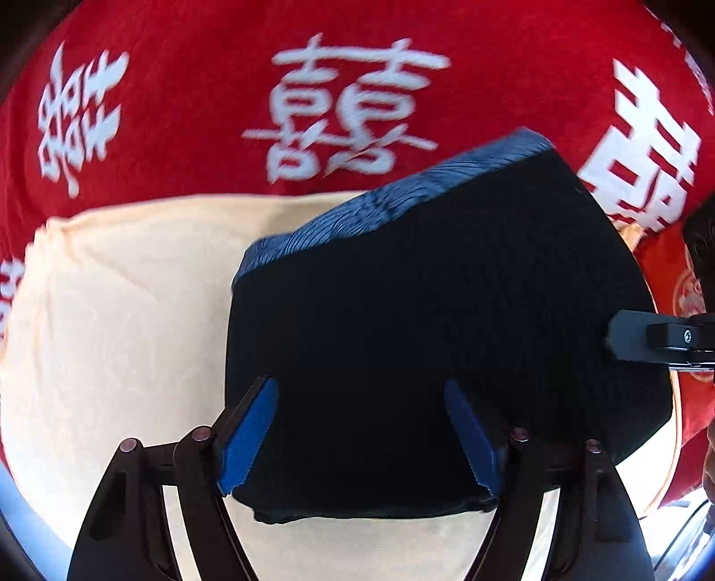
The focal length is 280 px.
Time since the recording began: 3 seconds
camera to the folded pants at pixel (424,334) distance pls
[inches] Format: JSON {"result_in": 4.6}
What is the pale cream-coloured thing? It is a soft piece of cloth spread out flat.
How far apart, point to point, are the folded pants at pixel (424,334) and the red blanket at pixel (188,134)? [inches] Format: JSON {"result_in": 9.4}
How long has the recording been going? The recording has been going for 3 seconds.
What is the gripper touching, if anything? A folded black garment
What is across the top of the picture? It is a red fabric with large white Chinese characters on it.
